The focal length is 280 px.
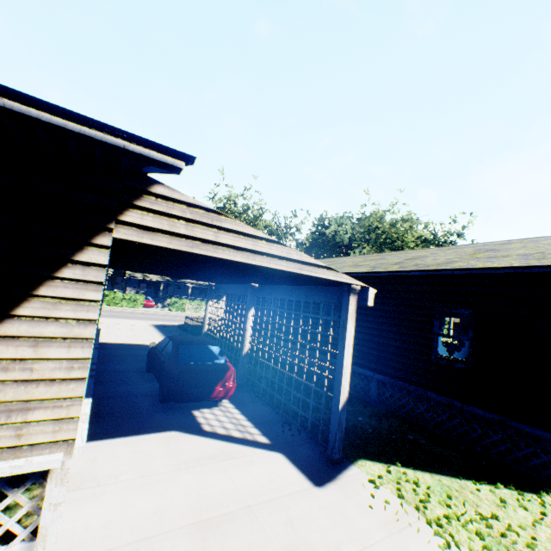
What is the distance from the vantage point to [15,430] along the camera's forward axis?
303 cm

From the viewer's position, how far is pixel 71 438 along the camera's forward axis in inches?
129

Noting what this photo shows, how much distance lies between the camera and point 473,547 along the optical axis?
396cm

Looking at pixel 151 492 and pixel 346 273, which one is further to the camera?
pixel 346 273

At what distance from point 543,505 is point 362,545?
13.2 feet

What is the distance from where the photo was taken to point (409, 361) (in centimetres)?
873

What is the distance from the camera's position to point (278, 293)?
9188 mm

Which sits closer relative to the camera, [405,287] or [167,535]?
[167,535]

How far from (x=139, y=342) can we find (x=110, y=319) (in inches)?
358

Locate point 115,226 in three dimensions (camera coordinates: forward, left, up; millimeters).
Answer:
(3562, 2065, 629)

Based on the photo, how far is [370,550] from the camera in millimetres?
3688

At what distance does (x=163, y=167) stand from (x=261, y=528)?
4.83 meters

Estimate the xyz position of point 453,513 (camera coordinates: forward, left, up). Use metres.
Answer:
(4.46, -2.88, -3.86)

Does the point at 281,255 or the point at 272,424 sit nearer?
the point at 281,255

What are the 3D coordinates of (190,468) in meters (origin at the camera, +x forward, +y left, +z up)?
(4.93, 1.52, -3.46)

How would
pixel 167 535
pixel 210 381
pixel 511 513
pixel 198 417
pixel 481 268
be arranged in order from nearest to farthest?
pixel 167 535 < pixel 511 513 < pixel 481 268 < pixel 198 417 < pixel 210 381

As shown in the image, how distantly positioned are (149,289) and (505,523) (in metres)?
55.7

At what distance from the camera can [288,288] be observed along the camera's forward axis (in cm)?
870

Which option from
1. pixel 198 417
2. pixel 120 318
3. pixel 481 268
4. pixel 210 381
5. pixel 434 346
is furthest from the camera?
pixel 120 318

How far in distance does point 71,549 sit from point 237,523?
77.9 inches

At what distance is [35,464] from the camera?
3029 millimetres

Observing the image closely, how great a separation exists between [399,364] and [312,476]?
17.0ft

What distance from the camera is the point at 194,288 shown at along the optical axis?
57.1m
